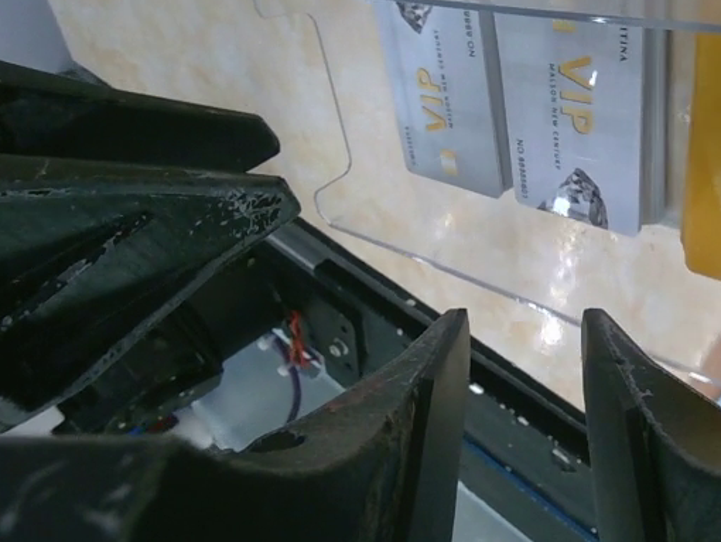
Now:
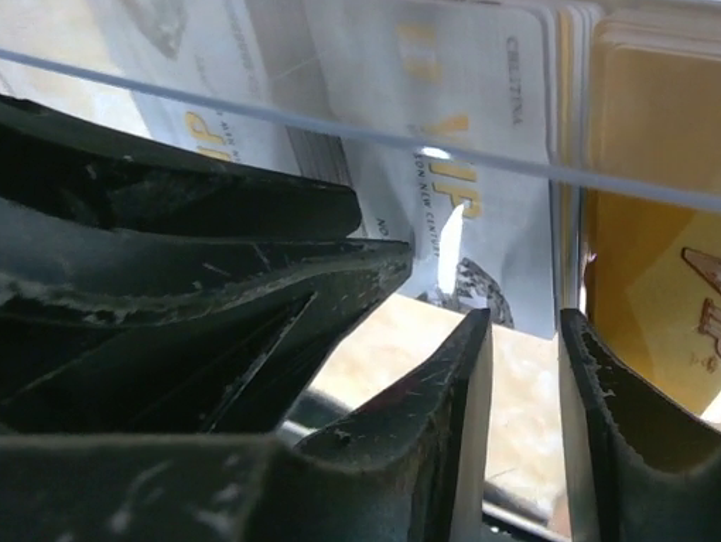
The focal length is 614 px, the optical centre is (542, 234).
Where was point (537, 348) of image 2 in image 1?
[646, 272]
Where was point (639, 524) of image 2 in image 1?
on the gripper
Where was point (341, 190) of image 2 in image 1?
moved
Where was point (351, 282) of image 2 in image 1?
moved
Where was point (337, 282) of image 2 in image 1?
moved
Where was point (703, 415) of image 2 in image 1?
out of view
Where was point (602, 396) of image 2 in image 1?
on the gripper
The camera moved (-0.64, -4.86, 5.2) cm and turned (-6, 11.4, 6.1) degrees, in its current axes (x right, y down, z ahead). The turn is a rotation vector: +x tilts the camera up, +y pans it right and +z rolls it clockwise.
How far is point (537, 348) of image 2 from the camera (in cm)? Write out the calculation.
Same point in image 1: (646, 272)
Lens distortion: small
Without the rotation = (646, 272) rotated by (6, -11.4, -6.1) degrees = (523, 203)
Shift in y = 203 - 348 = -145 px
Pixels from centre = 203 - 234 = -31 px
Depth = (focal length * move down - pixels from centre * move ahead) / shift = (614 * (-4.86) - (-31) * 5.2) / (-145) = (-2984.04 - (-161.2)) / (-145) = -2822.84 / (-145) = 19.5 cm
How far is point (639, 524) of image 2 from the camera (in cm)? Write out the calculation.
Same point in image 1: it moves with the camera, so can't triangulate
Depth ≈ 4.7 cm
